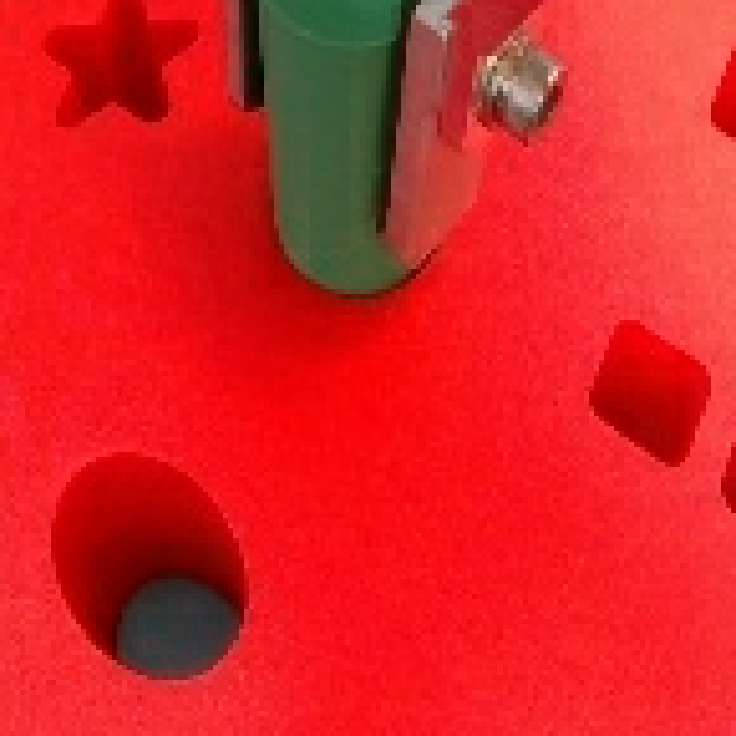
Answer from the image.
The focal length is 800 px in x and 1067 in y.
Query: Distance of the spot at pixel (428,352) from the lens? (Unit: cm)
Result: Depth: 15.2 cm.
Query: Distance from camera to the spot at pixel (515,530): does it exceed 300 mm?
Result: no
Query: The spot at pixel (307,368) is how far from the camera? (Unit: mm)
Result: 150 mm, roughly.
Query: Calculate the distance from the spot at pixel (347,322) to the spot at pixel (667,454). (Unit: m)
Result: The distance is about 0.066 m.
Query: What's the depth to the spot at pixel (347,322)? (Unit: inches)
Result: Somewhere near 6.1 in.
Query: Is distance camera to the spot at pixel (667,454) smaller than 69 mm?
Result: no
